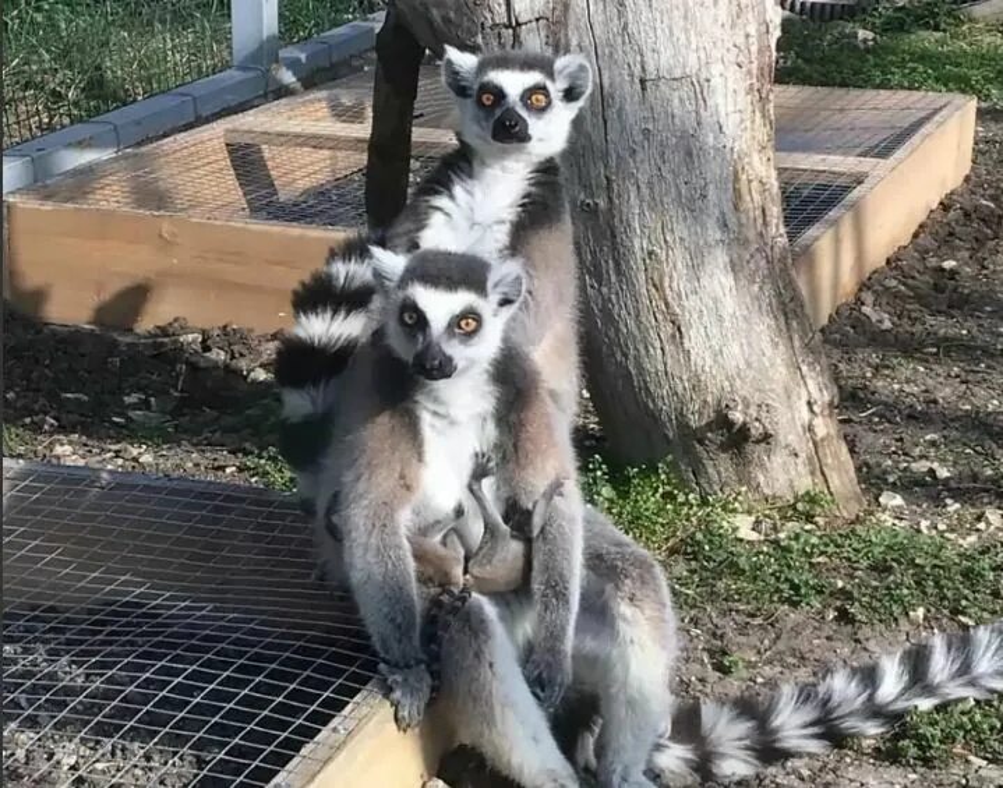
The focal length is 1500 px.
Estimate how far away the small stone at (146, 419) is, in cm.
564.5
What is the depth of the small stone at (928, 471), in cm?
507.0
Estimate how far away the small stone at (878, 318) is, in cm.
650.0
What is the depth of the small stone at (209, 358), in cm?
607.0
